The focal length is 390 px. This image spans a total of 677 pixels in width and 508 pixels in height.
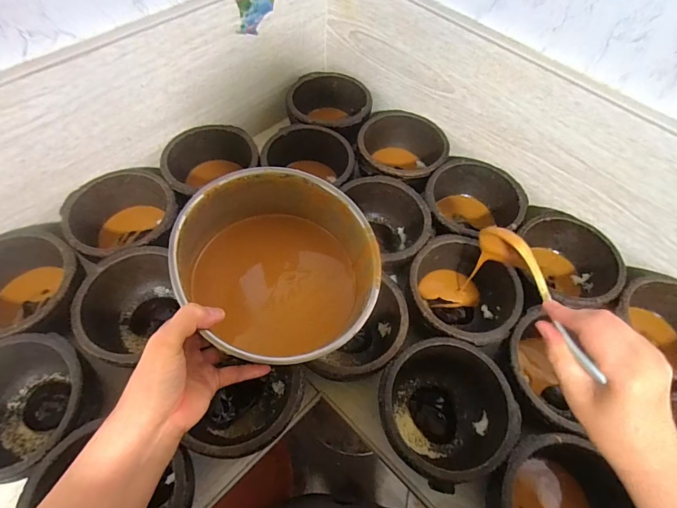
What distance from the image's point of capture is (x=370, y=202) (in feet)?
1.99

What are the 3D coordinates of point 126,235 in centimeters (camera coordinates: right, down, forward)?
(-31.5, -2.7, 57.4)

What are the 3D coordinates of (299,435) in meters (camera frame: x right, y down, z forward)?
(-0.129, 0.596, 1.267)

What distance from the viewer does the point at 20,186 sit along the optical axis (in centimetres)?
48.4

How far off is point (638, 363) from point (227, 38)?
60.8cm

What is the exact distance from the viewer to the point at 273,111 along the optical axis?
714mm

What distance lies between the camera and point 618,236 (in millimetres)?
540

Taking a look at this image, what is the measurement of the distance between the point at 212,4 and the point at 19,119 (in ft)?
0.90

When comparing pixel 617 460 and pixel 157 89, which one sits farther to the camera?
pixel 157 89

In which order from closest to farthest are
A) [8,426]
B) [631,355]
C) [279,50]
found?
[631,355], [8,426], [279,50]

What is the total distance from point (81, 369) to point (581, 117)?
657mm

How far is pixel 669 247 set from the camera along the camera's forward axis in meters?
0.50

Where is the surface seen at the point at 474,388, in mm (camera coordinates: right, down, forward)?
(171, 169, 485)

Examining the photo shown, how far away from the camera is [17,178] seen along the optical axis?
47.5 cm

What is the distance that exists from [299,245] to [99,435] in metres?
0.28

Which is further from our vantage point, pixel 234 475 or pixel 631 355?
pixel 234 475

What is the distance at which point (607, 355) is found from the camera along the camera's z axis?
289 mm

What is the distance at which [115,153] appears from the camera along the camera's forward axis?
0.55 m

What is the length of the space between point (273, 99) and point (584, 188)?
52.2 centimetres

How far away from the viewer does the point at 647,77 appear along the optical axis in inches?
16.72

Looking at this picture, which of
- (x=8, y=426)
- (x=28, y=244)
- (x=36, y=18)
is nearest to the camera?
(x=36, y=18)

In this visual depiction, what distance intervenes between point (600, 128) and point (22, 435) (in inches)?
30.56
